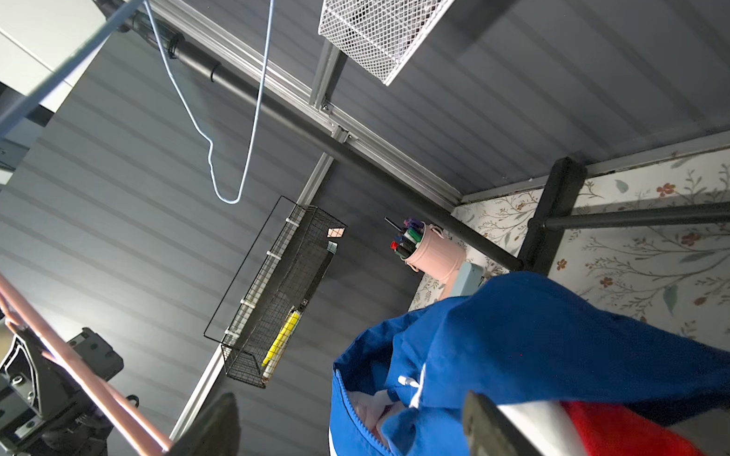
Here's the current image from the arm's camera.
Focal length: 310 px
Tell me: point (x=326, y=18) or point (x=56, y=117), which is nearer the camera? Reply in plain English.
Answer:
Point (x=326, y=18), it seems.
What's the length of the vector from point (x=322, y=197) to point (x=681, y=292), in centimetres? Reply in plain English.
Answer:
That's roughly 68.1 cm.
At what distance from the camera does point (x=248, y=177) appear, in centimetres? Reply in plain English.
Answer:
It's 77.7 cm away.
